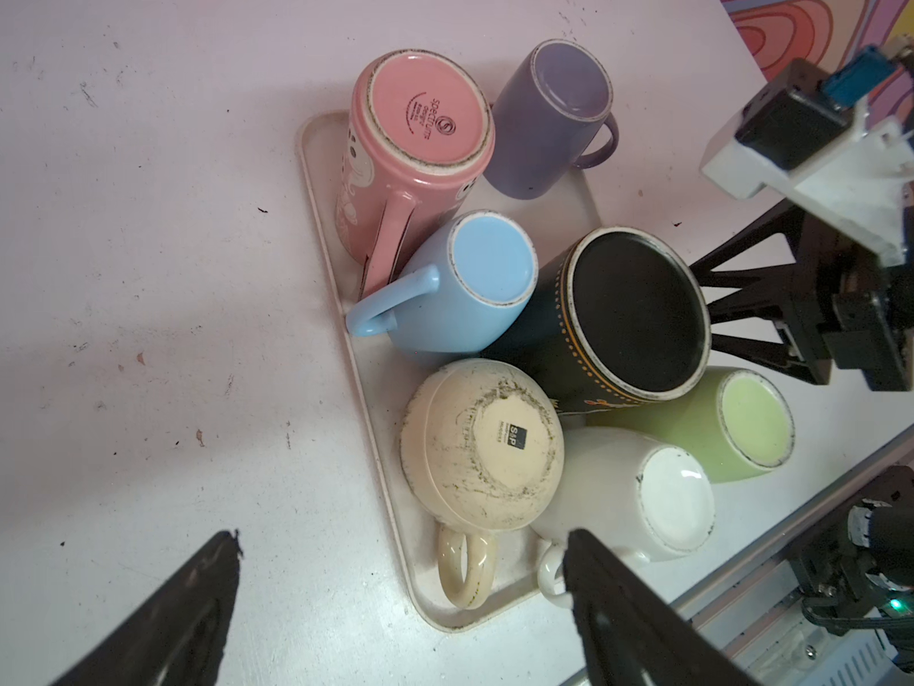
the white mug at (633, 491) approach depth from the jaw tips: 8.6 centimetres
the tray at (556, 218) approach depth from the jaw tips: 31.9 centimetres
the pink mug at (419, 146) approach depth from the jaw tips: 16.9 centimetres
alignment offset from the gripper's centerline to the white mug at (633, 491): 12.5 centimetres right, 7.3 centimetres down
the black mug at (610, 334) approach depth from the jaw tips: 13.3 centimetres
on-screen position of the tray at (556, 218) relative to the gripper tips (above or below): above
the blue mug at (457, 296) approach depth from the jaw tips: 13.5 centimetres
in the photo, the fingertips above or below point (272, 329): below
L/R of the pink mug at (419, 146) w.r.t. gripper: right
